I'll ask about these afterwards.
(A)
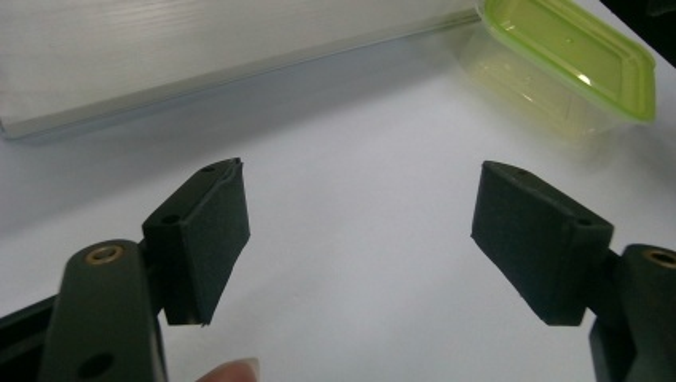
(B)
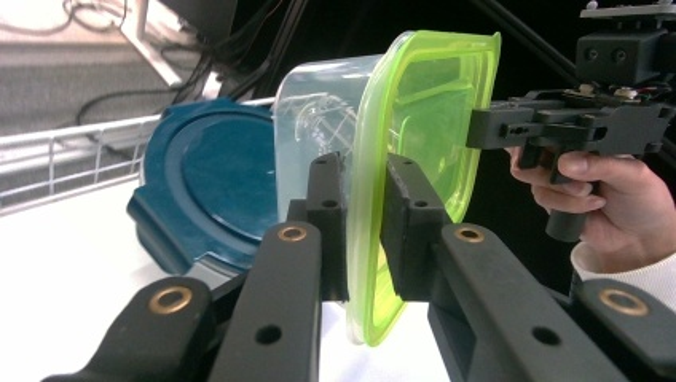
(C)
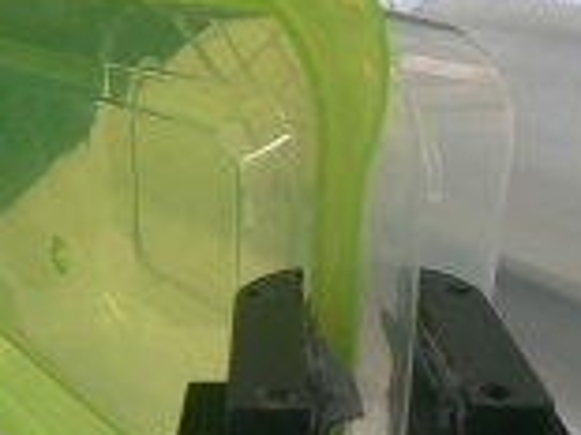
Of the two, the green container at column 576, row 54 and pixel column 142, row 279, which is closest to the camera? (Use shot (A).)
pixel column 142, row 279
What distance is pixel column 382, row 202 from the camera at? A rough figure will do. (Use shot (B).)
0.10 metres
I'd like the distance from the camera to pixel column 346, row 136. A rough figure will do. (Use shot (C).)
0.09 metres
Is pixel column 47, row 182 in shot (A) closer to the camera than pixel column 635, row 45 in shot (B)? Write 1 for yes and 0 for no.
1
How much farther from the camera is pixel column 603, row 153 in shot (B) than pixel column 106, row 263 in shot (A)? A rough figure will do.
0.14 metres
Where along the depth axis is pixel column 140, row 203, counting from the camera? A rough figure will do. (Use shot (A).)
0.17 metres
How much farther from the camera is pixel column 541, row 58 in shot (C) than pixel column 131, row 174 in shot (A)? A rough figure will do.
0.23 metres
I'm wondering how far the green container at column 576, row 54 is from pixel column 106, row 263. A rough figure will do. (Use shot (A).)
0.33 metres
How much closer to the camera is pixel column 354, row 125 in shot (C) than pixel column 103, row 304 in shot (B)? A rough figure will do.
0.27 metres
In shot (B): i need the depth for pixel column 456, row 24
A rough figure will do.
1.05 metres
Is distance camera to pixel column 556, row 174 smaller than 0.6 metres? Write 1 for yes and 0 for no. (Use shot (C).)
1
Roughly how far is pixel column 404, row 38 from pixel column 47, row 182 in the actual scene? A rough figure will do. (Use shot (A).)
0.27 metres
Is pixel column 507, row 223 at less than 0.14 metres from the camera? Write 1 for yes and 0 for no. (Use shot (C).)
0
